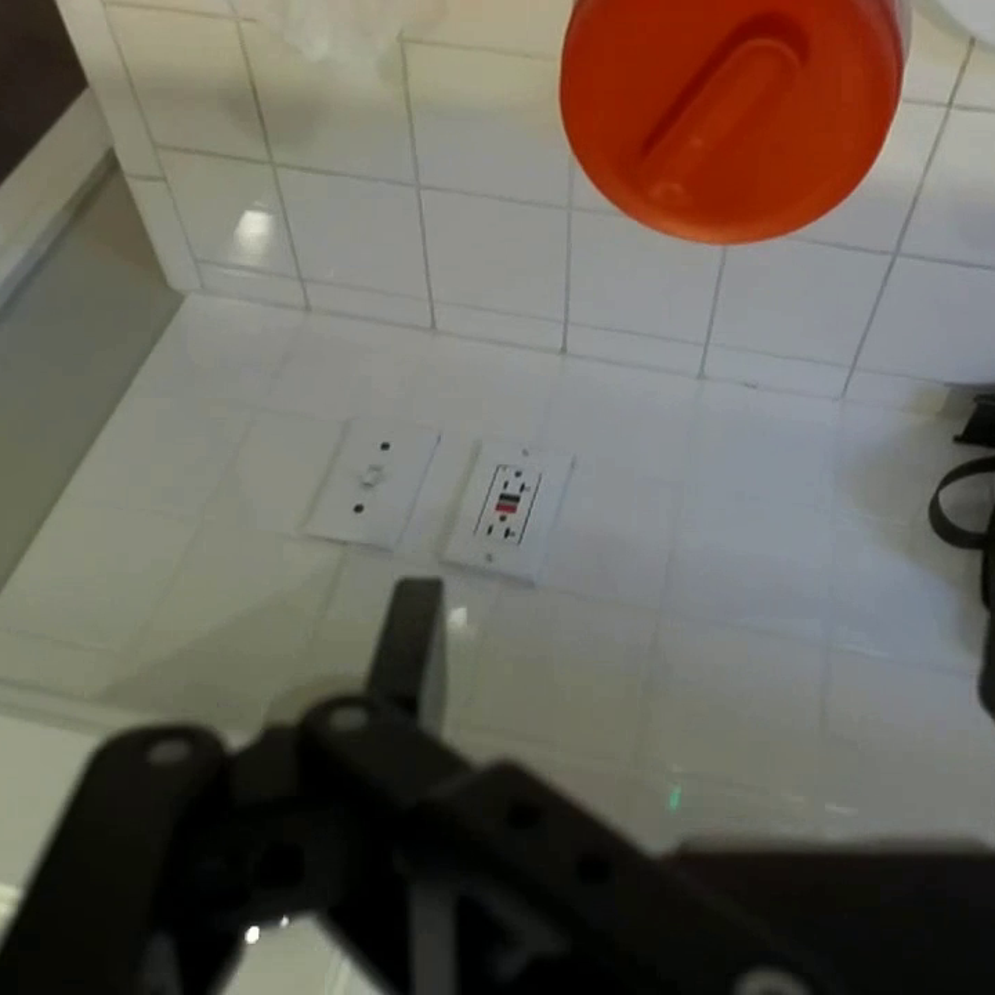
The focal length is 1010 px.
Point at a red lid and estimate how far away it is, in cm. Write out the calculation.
Pixel: (731, 94)
Edge pixels: (564, 121), (890, 121)
Size in the image = 890 - 564 = 326 px
Real size ~ 11.7 cm
Distance = focal length * real size / size in the image = 1010 * 11.7 / 326 = 36.2 cm
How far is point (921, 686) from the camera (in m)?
0.678
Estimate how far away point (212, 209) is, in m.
0.811
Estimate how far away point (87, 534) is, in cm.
74.4
